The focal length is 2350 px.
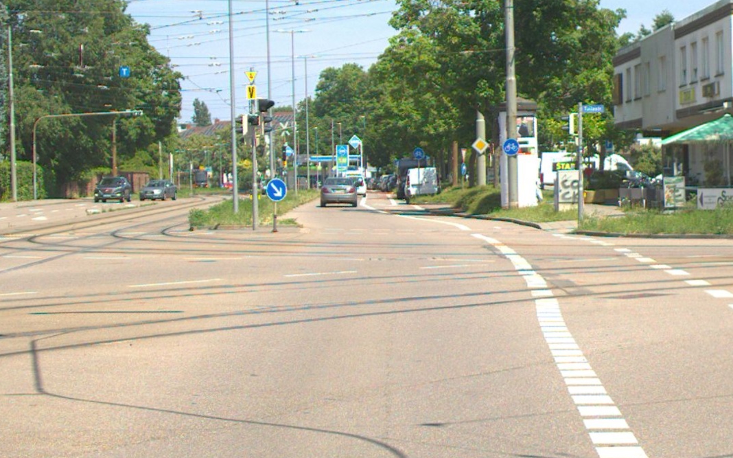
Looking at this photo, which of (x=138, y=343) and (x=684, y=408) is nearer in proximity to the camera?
(x=684, y=408)

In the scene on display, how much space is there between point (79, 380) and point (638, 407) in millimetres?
4522

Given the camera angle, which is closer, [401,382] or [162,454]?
[162,454]

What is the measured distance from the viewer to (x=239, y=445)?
1333cm

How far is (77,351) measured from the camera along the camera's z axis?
2033 centimetres

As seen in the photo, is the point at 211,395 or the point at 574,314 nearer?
the point at 211,395

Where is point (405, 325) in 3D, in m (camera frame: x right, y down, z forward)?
(0.38, 0.95, 23.26)

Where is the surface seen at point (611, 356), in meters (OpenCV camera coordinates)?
(2.01, 1.03, 19.23)

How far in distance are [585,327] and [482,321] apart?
132 cm

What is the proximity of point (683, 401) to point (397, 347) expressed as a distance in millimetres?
5183

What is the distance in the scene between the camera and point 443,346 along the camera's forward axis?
20492 millimetres

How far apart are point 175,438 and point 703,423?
124 inches

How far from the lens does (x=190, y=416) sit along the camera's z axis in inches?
586

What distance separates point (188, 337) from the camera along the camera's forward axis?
21.9 m

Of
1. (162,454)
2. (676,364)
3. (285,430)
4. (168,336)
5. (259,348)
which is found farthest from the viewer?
(168,336)

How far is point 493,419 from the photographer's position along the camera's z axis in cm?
1448

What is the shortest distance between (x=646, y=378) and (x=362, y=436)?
4.07m

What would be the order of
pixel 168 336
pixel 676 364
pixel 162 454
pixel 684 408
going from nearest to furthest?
pixel 162 454 < pixel 684 408 < pixel 676 364 < pixel 168 336

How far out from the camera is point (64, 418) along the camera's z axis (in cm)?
1483

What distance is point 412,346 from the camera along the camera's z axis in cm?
2056

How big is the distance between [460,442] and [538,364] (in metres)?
5.13

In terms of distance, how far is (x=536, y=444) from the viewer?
13.2 metres

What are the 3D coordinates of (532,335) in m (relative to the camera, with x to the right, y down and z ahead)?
(1.53, 0.97, 21.68)
